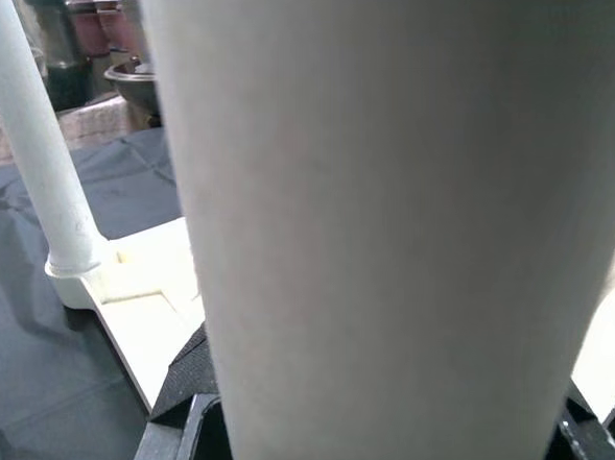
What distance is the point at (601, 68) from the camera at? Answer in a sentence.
The z-distance from the camera to the point at (601, 68) is 0.046 m.
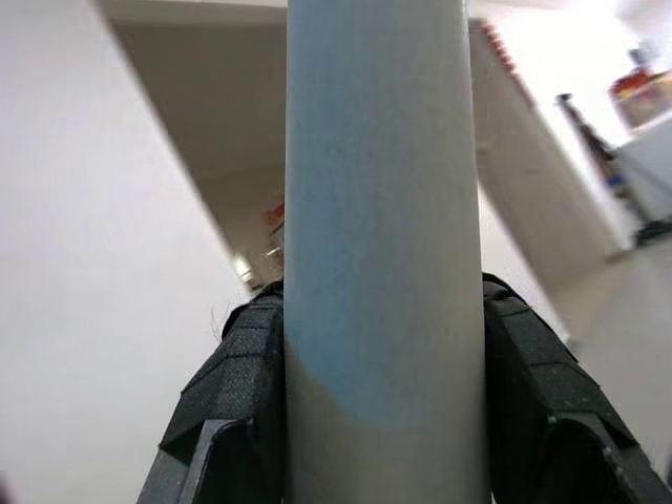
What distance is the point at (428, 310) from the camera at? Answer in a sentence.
The z-distance from the camera to the point at (428, 310) is 0.066 m.
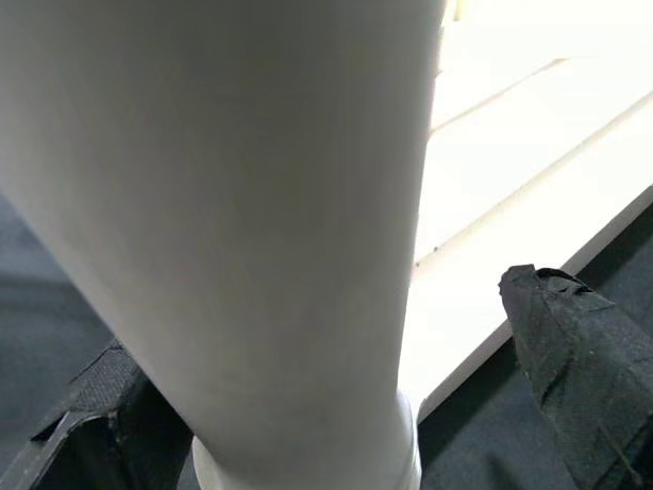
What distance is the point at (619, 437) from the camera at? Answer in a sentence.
The z-distance from the camera to the point at (619, 437) is 0.062 m.
